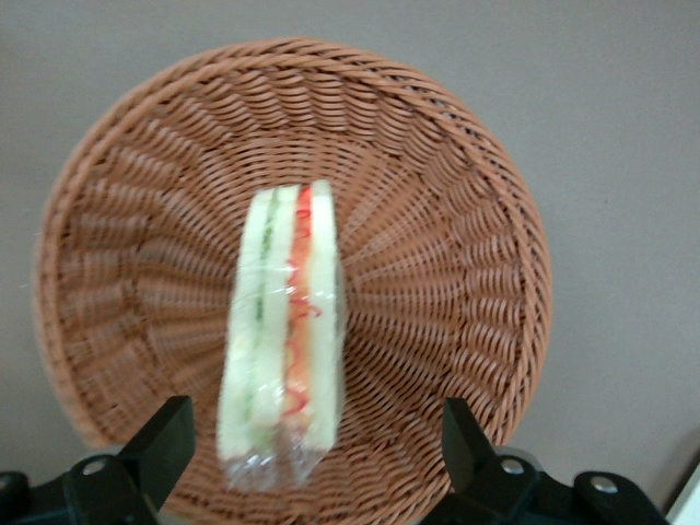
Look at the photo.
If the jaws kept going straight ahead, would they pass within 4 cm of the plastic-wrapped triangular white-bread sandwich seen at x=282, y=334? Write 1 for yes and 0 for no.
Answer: 1
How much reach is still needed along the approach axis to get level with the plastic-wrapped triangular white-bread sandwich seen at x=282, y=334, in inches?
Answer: 1.2
